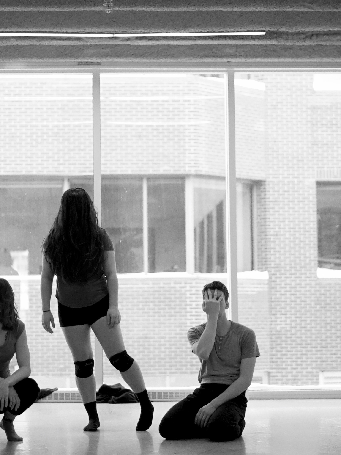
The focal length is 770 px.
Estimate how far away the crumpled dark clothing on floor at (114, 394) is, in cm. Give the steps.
Edges: (96, 393), (135, 393)
Real size ≈ 30.4 cm
Apparent size = 135 - 96 = 39 px
Distance = focal length × real size / apparent size = 770 × 30.4 / 39 = 600.2 cm
